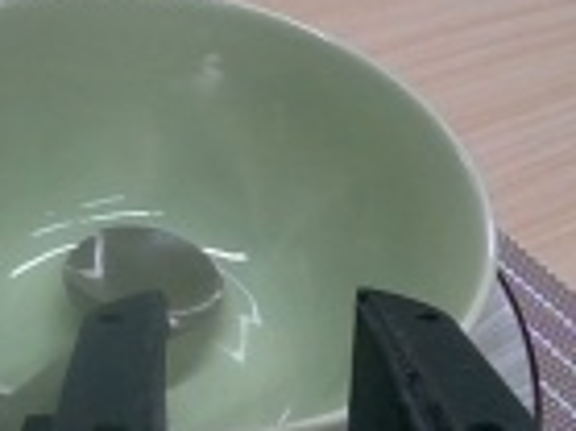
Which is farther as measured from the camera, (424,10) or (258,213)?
(424,10)

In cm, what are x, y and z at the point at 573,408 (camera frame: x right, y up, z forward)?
(7.4, -5.1, 24.2)

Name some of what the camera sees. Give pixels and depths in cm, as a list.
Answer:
- metal spoon [147, 271]: 20.7 cm

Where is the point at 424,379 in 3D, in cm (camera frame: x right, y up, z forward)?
(1.3, -1.6, 8.7)

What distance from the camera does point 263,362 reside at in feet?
0.700

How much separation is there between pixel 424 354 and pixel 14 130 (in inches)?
5.29

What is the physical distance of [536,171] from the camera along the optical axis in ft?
1.060

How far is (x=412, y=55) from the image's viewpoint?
1.195 ft

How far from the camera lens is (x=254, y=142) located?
0.715 ft

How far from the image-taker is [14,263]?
205mm

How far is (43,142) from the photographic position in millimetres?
206

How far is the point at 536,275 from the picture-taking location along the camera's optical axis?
11.06 inches

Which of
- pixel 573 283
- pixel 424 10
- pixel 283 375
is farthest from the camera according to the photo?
pixel 424 10

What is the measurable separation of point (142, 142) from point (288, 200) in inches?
1.49

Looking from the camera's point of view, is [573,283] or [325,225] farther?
[573,283]

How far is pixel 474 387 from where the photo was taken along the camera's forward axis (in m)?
0.086

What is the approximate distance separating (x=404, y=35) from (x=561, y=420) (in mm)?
188

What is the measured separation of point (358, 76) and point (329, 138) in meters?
0.015
